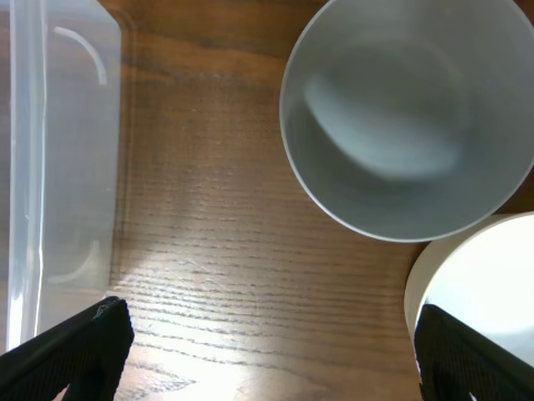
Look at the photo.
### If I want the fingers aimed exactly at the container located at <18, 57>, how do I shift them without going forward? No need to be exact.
141 millimetres left, 60 millimetres up

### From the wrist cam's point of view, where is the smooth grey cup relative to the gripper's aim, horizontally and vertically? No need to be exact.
83 millimetres right, 35 millimetres up

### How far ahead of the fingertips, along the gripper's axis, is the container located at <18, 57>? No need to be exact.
142 millimetres

